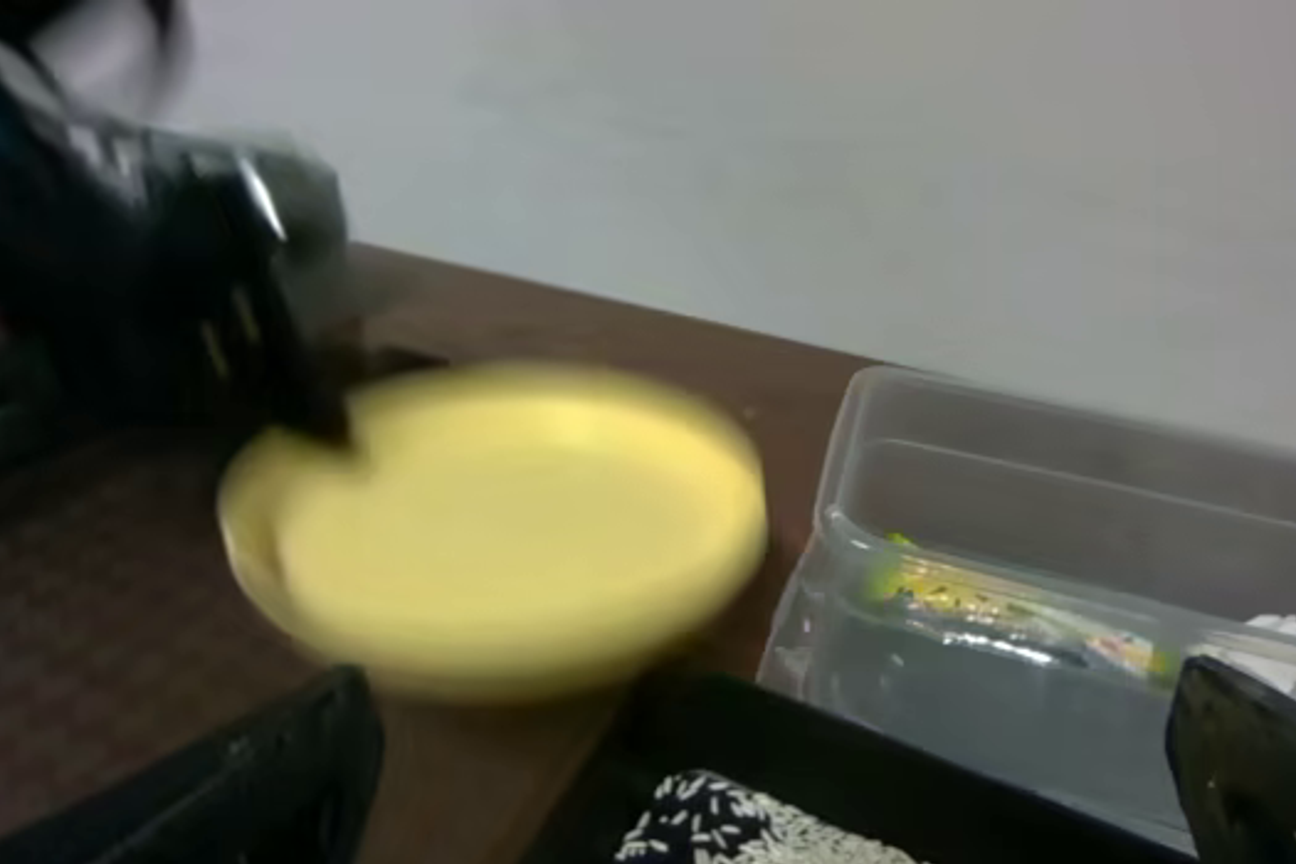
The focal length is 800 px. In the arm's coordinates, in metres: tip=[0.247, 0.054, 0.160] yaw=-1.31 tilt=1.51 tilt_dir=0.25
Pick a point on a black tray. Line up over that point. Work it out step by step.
Black tray: at (692, 707)
Spot straight below the gripper: below the image
Offset right in the image ≈ -0.009 m
Offset up in the image ≈ 0.140 m
Image right, in the arm's axes = (cos(yaw), sin(yaw)) = (cos(-1.31), sin(-1.31)) = (0.258, -0.966)
Image up, in the arm's axes = (-sin(yaw), cos(yaw)) = (0.966, 0.258)
Move = offset right × image right + offset up × image up = -0.009 × (0.258, -0.966) + 0.140 × (0.966, 0.258) = (0.133, 0.045) m
Goal = tip + move = (0.247, 0.054) + (0.133, 0.045) = (0.380, 0.099) m
Length of the move = √(0.133² + 0.045²) = 0.140 m
Lined up before the move (within 0.02 m)? 0.140 ≥ 0.02, so no
